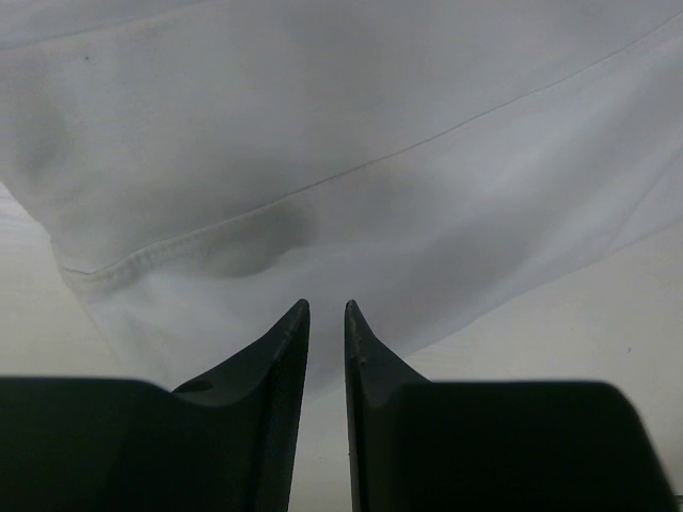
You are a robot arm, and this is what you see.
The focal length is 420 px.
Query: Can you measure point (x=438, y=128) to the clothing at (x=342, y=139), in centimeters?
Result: 4.0cm
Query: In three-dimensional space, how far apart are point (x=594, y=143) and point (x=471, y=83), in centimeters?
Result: 7.3cm
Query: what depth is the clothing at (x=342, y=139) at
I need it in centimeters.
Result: 15.9cm
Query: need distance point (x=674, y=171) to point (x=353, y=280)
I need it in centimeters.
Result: 17.4cm
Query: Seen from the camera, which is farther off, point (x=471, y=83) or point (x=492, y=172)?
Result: Point (x=492, y=172)
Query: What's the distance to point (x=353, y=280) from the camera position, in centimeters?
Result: 19.1cm
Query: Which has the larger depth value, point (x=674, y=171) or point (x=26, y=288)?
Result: Point (x=674, y=171)
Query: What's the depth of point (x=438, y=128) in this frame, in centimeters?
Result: 16.8cm
